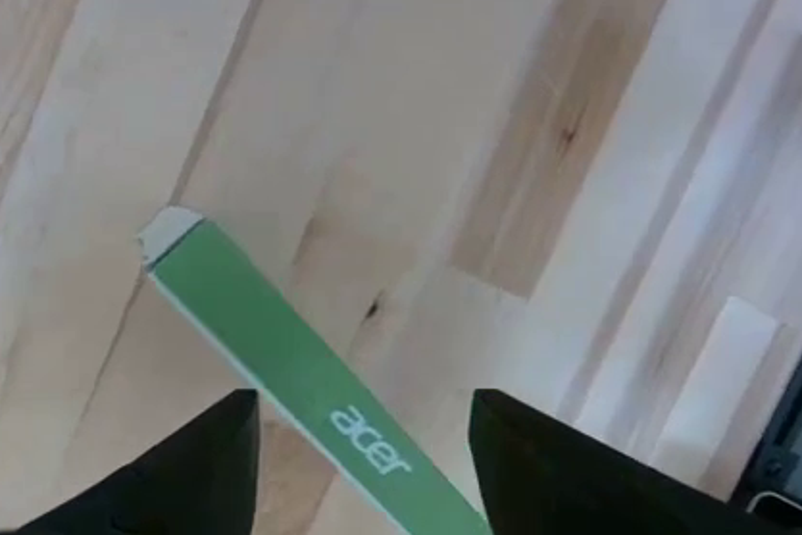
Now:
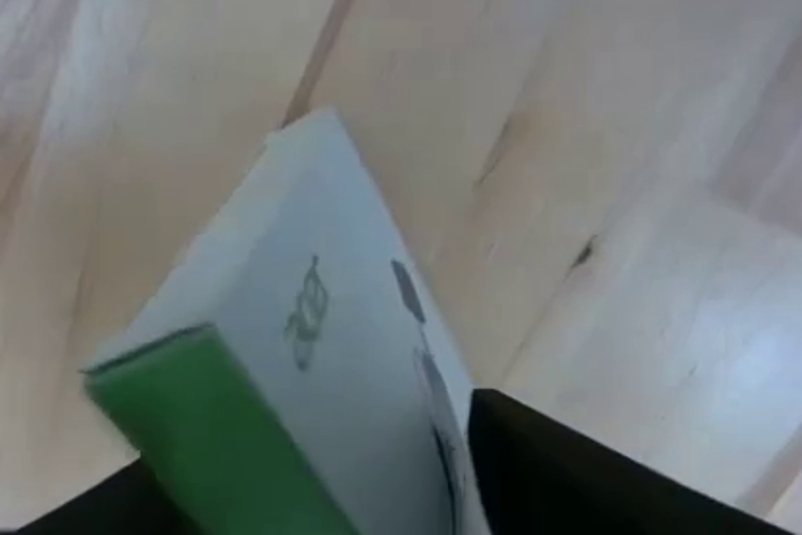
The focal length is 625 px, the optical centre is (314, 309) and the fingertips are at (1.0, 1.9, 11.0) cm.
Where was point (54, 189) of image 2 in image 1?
[0, 270]
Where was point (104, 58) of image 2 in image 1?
[37, 184]
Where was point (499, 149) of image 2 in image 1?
[304, 244]
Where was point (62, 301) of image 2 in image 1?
[0, 352]
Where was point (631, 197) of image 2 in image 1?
[400, 271]
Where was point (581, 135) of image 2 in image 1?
[361, 232]
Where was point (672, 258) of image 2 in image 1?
[435, 311]
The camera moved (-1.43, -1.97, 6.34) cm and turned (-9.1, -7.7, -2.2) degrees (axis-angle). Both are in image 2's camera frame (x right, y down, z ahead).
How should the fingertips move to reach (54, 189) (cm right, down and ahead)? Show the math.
In image 1: (0, 270)
Lens distortion: too large to triangulate
Estimated depth ≈ 12.6 cm
Right of the camera = (x - centre x) × depth / focal length = (54 - 314) × 12.6 / 625 = -5.2 cm
Down from the camera = (y - centre y) × depth / focal length = (189 - 309) × 12.6 / 625 = -2.4 cm
Offset = (right, down, depth) - fingertips = (-5.2, -2.4, 12.6) - (1.0, 1.9, 11.0) = (-6.2, -4.3, 1.6) cm
If I closed now, would that point be between the fingertips? no
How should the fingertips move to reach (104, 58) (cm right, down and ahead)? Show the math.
In image 1: (37, 184)
Lens distortion: small
Without the rotation = (37, 184) rotated by (9.1, 7.7, 2.2) degrees = (129, 76)
Disparity in x = 129 - 104 = 25 px
Pixels from centre = 129 - 314 = -185 px
Depth = (focal length × move right - pixels from centre × move ahead) / disparity = (625 × (-1.43) - (-185) × 6.34) / 25 = (-893.75 - (-1172.9)) / 25 = 279.15 / 25 = 11.2 cm
Right of the camera = (x - centre x) × depth / focal length = (104 - 314) × 11.2 / 625 = -3.8 cm
Down from the camera = (y - centre y) × depth / focal length = (58 - 309) × 11.2 / 625 = -4.5 cm
Offset = (right, down, depth) - fingertips = (-3.8, -4.5, 11.2) - (1.0, 1.9, 11.0) = (-4.8, -6.4, 0.2) cm
If I closed now, would that point be between the fingertips? no
